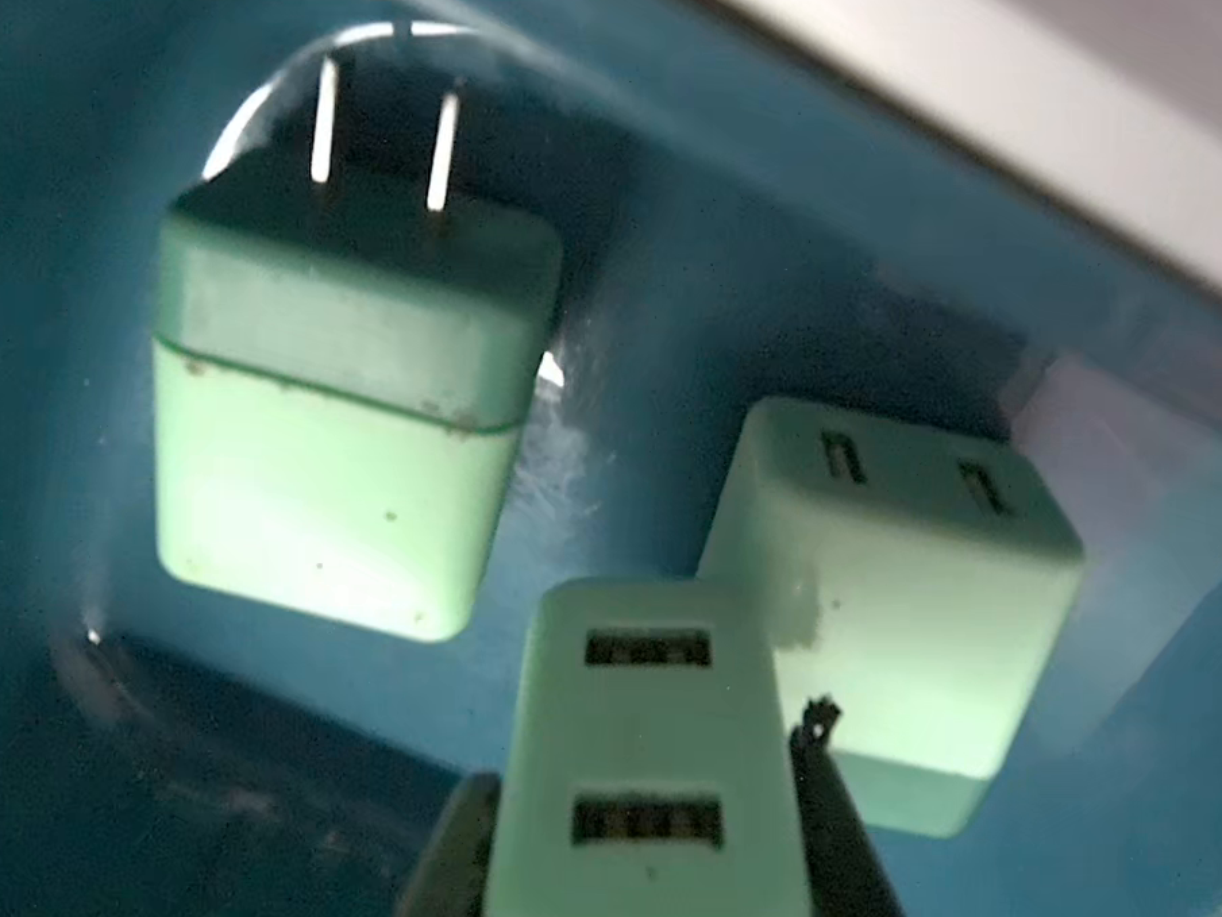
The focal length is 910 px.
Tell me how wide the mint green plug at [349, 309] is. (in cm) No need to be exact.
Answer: 4
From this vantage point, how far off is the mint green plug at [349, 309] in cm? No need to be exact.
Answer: 10
